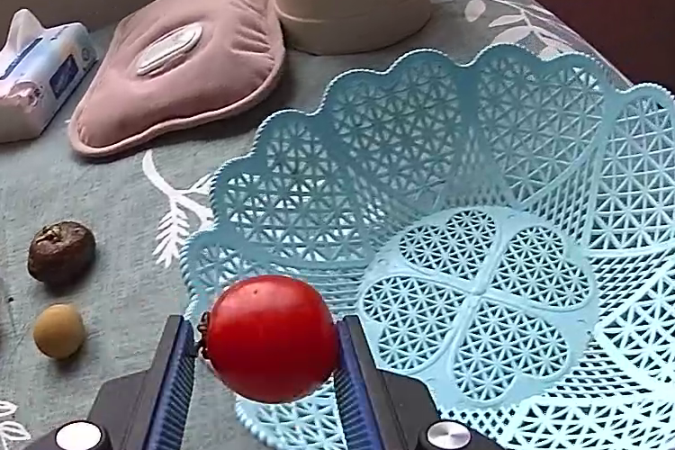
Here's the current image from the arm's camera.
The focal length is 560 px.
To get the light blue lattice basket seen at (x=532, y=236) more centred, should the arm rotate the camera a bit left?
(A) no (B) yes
A
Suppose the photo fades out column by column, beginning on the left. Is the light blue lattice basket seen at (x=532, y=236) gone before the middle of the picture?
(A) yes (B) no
B
